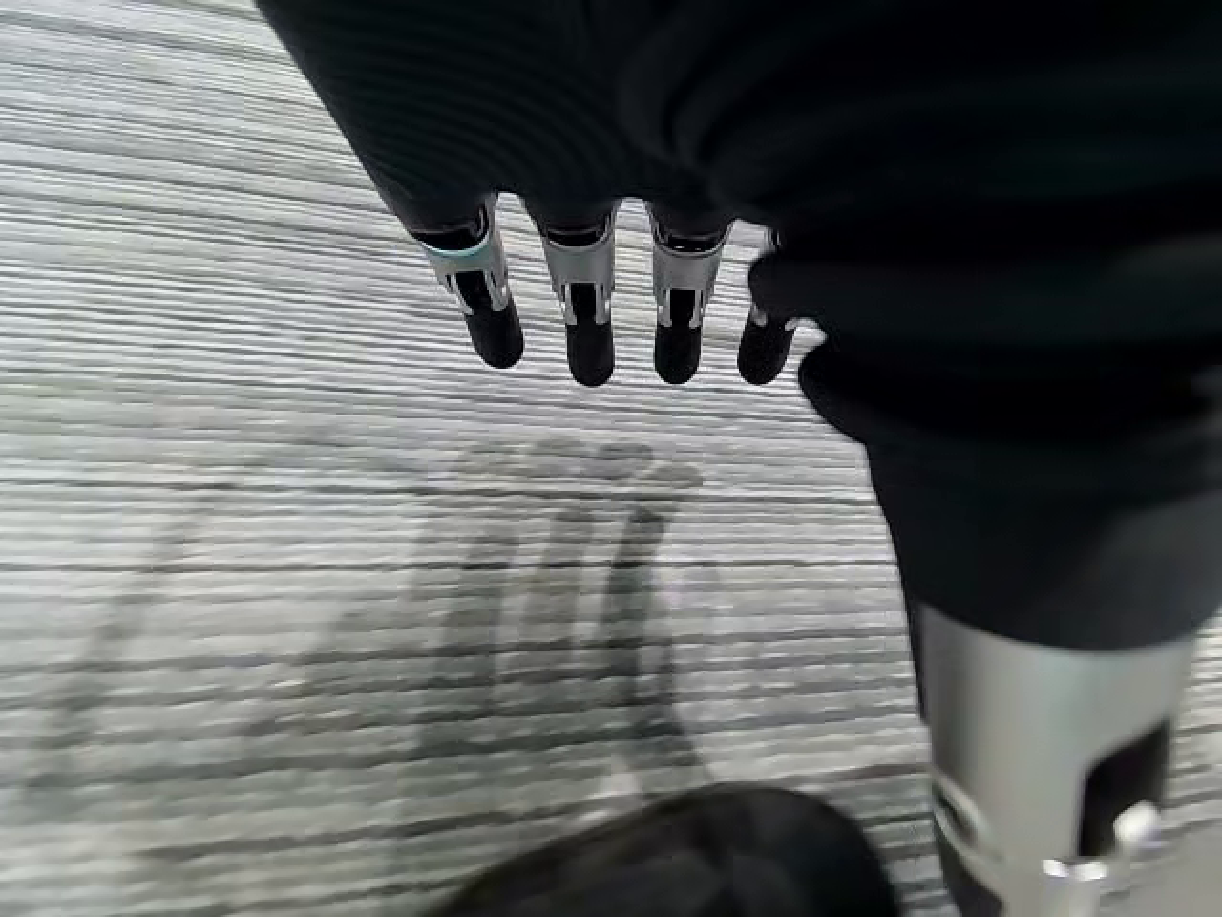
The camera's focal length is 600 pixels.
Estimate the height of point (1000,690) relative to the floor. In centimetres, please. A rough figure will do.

Around 11 cm.

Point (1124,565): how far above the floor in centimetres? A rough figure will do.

Around 13 cm.

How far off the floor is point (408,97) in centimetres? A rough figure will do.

Around 12 cm.

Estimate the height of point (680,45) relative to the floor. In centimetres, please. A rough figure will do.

Around 14 cm.

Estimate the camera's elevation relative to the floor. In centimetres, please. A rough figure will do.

Around 16 cm.

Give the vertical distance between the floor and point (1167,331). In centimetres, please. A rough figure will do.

Around 14 cm.

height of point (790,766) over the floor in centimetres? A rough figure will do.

Around 0 cm.

